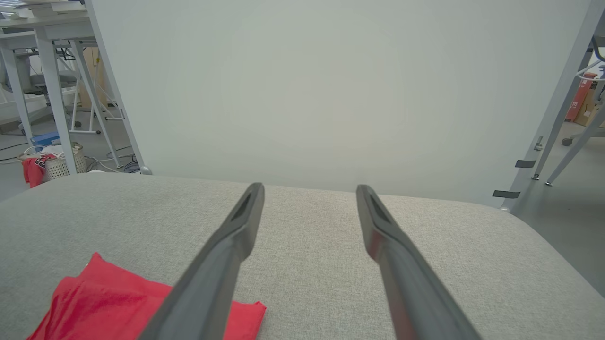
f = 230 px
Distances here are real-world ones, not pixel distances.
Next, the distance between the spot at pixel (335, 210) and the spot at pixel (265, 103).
37.3 centimetres

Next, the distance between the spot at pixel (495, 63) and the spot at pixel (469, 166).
24.8 centimetres

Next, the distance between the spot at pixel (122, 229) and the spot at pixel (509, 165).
84.5 centimetres

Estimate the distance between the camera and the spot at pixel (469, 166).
59.3 centimetres

